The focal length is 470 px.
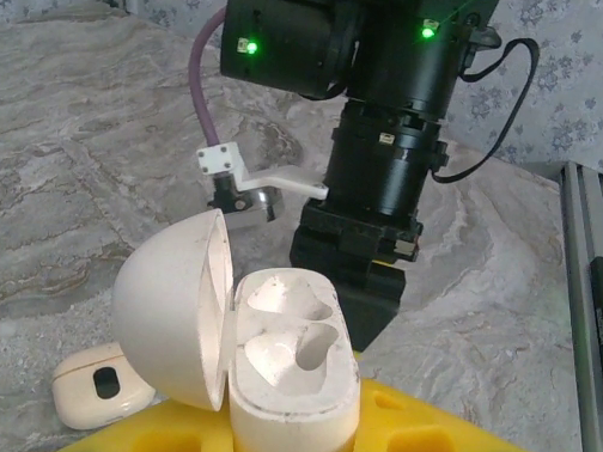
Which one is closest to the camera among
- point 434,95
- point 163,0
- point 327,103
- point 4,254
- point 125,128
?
point 434,95

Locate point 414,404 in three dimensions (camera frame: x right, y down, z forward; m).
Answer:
(0.018, 0.028, 0.075)

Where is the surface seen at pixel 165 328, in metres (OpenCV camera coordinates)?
(-0.019, 0.014, 0.064)

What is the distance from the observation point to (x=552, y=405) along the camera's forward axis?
350mm

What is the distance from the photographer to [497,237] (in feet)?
1.60

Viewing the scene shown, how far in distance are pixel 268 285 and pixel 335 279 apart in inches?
6.18

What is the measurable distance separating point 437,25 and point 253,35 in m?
0.08

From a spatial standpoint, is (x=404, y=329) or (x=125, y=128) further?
(x=125, y=128)

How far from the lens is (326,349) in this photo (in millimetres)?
73

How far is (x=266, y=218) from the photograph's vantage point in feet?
0.84

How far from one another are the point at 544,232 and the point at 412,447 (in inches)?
20.11

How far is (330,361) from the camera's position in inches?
2.72

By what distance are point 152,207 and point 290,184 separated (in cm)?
19.4

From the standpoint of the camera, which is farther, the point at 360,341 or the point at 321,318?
the point at 360,341

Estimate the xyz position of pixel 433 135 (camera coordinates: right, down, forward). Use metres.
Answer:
(0.063, -0.043, 0.230)

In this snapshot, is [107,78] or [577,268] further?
[107,78]

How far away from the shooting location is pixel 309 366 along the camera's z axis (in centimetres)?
7.4

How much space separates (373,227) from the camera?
225 mm

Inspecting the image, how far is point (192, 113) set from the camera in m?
0.52

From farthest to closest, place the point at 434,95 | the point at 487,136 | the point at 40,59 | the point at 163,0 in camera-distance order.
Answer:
the point at 163,0, the point at 487,136, the point at 40,59, the point at 434,95

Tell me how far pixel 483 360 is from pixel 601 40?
1.427 feet

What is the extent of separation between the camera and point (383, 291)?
234 millimetres

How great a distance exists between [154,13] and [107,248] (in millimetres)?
552
